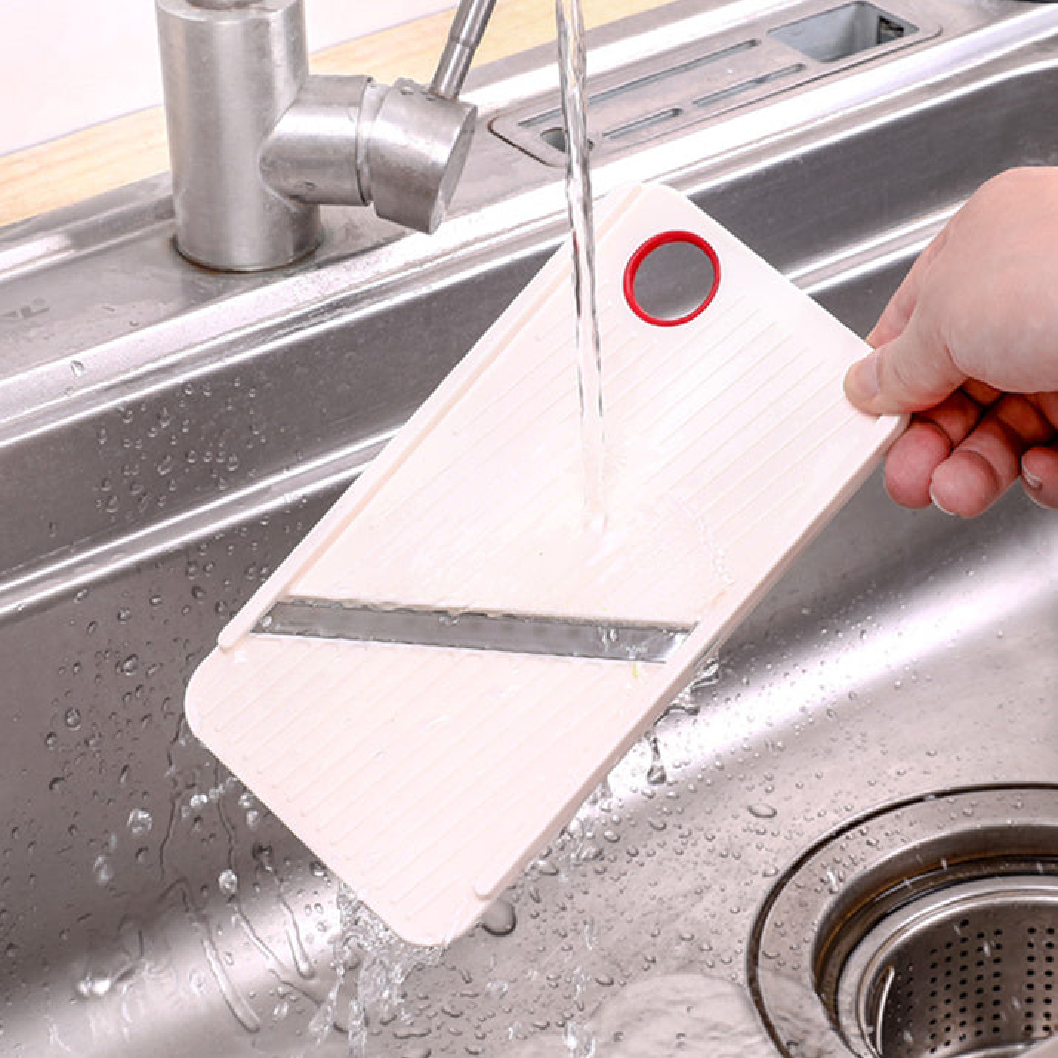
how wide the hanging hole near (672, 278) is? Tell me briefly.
roughly 1.2 in
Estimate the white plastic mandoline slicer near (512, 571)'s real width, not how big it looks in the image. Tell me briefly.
Close to 4.2 in.
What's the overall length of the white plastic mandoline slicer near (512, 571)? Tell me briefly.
Around 8.1 in long.
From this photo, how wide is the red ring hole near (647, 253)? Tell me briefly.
1.2 in or so.
